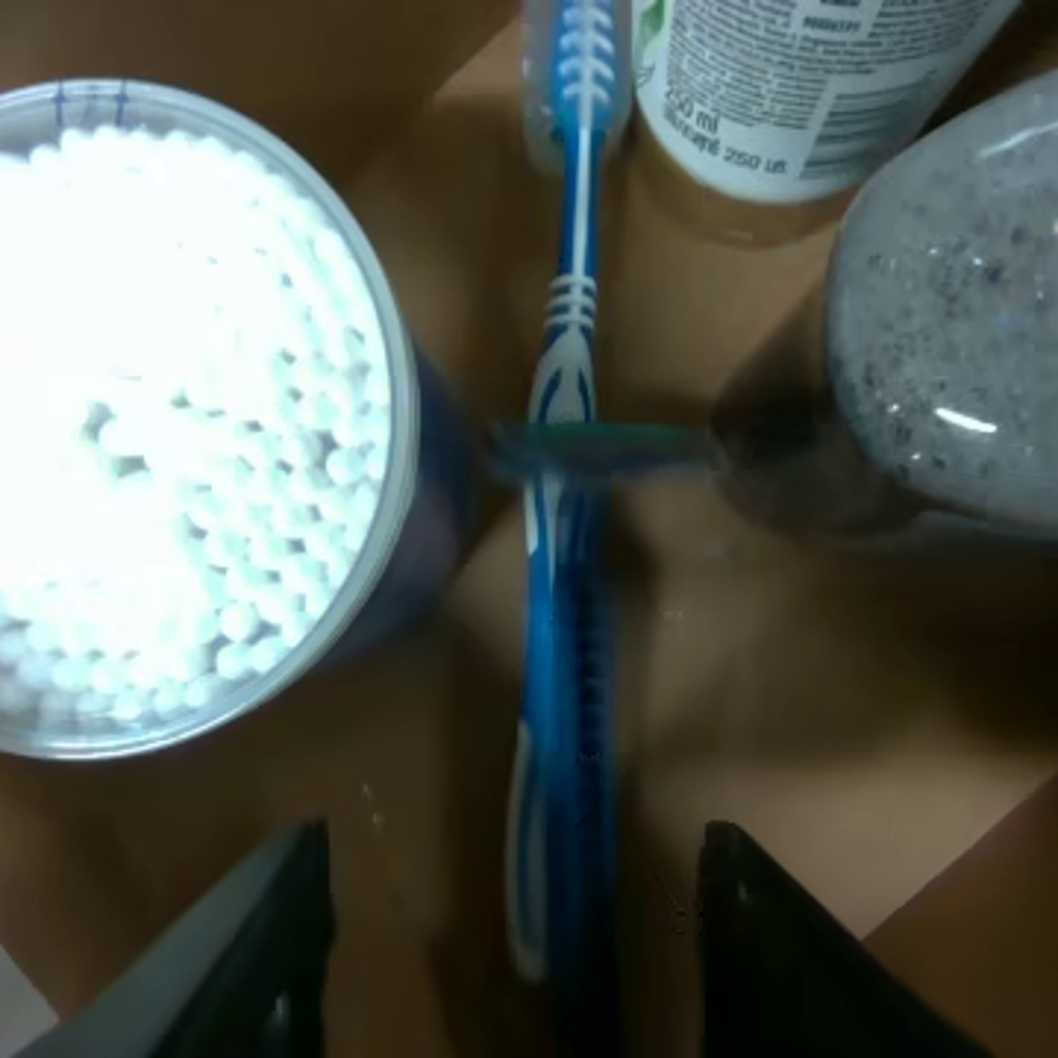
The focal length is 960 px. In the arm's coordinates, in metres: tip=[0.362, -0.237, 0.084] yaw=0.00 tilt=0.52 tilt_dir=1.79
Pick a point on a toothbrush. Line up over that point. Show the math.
Toothbrush: pixel (559, 847)
Spot straight below the gripper: (568, 736)
Gap right in the picture ≈ -0.001 m
Gap up in the picture ≈ -0.021 m
Picture right, in the arm's axes = (cos(yaw), sin(yaw)) = (cos(0.00), sin(0.00)) = (1.000, 0.000)
Picture up, in the arm's axes = (-sin(yaw), cos(yaw)) = (0.000, 1.000)
Move = gap right × picture right + gap up × picture up = -0.001 × (1.000, 0.000) + (-0.021) × (0.000, 1.000) = (-0.001, -0.021) m
Target = tip + move = (0.362, -0.237) + (-0.001, -0.021) = (0.361, -0.258) m
Length of the move = √((-0.001)² + (-0.021)²) = 0.021 m
Lined up to begin with (within 0.02 m)? 0.021 ≥ 0.02, so no
